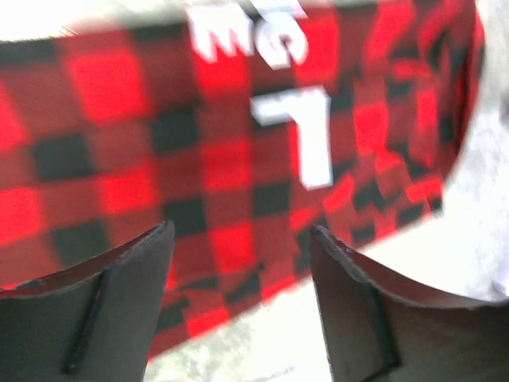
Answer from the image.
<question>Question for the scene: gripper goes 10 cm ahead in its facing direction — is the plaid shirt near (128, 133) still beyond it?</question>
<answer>no</answer>
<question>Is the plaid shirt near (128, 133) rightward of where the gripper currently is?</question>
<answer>no</answer>
